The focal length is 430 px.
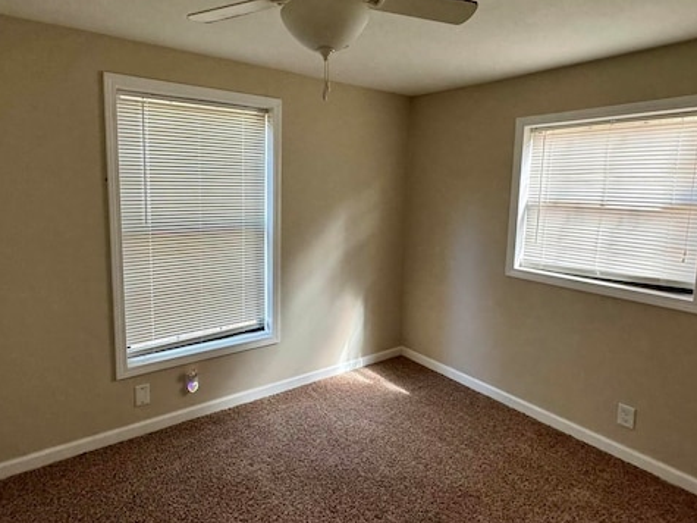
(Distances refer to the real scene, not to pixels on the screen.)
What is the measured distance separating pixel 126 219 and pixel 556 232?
8.75 feet

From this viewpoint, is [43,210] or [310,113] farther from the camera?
[310,113]

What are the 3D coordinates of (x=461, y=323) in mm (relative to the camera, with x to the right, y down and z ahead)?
(878, 477, 3436)

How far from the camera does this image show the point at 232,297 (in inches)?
115

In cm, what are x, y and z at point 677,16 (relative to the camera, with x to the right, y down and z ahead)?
(141, -106, 185)

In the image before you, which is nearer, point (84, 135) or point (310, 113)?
point (84, 135)

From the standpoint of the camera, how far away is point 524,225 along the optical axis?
9.81ft

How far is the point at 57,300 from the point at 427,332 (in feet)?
8.90

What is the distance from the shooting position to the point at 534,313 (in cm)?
296

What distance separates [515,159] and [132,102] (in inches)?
96.0

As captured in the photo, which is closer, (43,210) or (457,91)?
(43,210)

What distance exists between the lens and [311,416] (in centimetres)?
292

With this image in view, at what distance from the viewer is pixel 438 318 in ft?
11.9

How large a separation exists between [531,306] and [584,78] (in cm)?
146

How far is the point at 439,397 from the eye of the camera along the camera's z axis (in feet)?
10.7

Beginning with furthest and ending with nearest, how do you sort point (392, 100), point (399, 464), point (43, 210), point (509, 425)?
point (392, 100), point (509, 425), point (399, 464), point (43, 210)

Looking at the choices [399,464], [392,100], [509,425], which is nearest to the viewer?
[399,464]

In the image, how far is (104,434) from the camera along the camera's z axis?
2.47 m

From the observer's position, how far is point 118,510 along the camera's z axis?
2.03 meters

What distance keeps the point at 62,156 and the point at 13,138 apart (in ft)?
0.69

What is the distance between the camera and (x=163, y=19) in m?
1.90

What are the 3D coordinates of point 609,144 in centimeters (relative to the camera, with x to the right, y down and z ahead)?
(151, -69, 252)

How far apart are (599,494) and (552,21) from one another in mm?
2323
